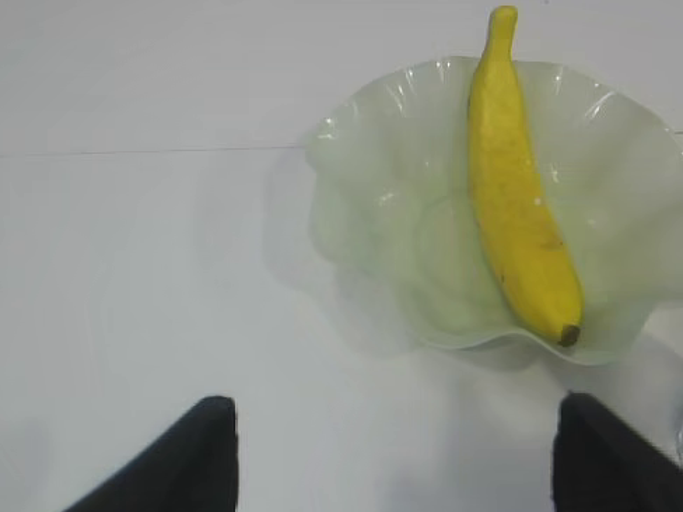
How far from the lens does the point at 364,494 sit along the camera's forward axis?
0.315 meters

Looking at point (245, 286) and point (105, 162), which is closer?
point (245, 286)

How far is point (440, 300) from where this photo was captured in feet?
1.248

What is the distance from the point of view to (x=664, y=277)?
0.344 m

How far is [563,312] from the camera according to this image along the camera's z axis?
320mm

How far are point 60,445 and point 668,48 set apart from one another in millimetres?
504

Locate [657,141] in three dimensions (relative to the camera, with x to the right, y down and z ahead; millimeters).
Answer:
(180, -65, 386)

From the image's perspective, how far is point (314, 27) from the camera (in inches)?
21.47

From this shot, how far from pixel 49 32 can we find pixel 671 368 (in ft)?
1.599

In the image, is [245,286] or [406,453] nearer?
[406,453]

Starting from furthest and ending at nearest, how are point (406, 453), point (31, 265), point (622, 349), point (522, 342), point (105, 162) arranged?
point (105, 162), point (31, 265), point (522, 342), point (406, 453), point (622, 349)

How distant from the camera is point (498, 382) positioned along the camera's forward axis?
349 millimetres

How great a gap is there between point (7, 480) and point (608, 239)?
0.334 meters

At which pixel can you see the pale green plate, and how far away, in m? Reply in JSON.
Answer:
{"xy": [384, 217], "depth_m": 0.412}

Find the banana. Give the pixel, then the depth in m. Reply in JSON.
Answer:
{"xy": [517, 188], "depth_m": 0.387}

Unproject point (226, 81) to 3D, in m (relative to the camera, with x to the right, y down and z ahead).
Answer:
(-0.082, -0.125, 0.503)

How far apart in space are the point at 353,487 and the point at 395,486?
19 mm

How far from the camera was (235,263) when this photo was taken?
0.400m

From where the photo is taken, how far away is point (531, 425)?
0.334 metres
